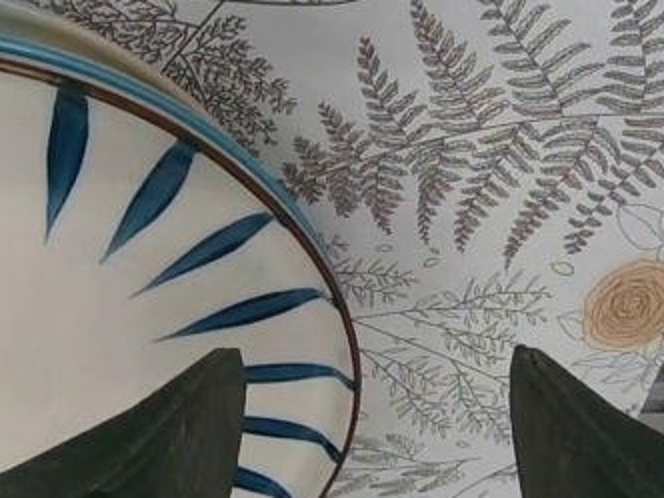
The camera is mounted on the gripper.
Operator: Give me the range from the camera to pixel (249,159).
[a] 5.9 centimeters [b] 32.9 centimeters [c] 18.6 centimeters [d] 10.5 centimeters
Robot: [c]
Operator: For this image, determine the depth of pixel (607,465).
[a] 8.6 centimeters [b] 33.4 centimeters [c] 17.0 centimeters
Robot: [a]
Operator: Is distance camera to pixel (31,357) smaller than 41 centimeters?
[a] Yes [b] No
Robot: [a]
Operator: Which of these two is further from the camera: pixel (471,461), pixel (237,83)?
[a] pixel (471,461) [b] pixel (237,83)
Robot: [a]
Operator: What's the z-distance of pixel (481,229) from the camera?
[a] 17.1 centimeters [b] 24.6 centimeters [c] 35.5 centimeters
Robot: [b]
